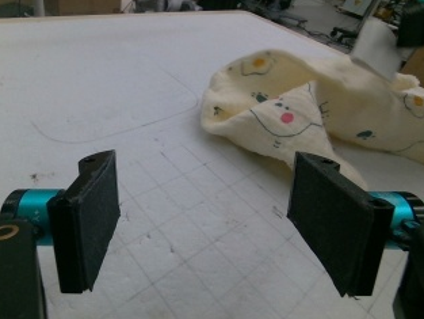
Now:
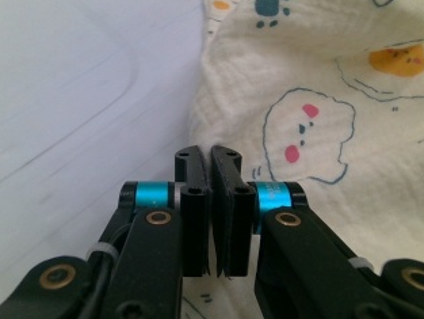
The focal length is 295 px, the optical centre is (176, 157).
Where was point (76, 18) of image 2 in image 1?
[161, 75]
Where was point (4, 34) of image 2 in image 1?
[122, 75]
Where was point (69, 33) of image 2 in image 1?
[158, 81]
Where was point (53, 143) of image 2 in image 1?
[155, 121]
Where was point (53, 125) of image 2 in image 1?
[154, 114]
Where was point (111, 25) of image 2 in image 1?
[181, 81]
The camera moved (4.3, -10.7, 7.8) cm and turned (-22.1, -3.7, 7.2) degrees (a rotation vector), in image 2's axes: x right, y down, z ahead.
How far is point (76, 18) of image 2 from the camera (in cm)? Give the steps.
Match in image 1: (161, 75)
Lens distortion: small
Without the rotation = (161, 75) rotated by (22.1, 3.7, -7.2) degrees = (159, -68)
Parallax in y = -68 - 18 = -86 px
Pixels from centre = -68 - 157 = -225 px
Depth = (focal length * move down - pixels from centre * move ahead) / parallax = (295 * (-10.7) - (-225) * 7.8) / (-86) = (-3156.5 - (-1755)) / (-86) = -1401.5 / (-86) = 16.3 cm
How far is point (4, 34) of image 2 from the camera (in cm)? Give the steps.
Match in image 1: (122, 75)
Lens distortion: small
Without the rotation = (122, 75) rotated by (22.1, 3.7, -7.2) degrees = (113, -59)
Parallax in x = 113 - 4 = 109 px
Pixels from centre = 113 - 176 = -63 px
Depth = (focal length * move right - pixels from centre * move ahead) / parallax = (295 * 4.3 - (-63) * 7.8) / 109 = (1268.5 - (-491.4)) / 109 = 1759.9 / 109 = 16.1 cm
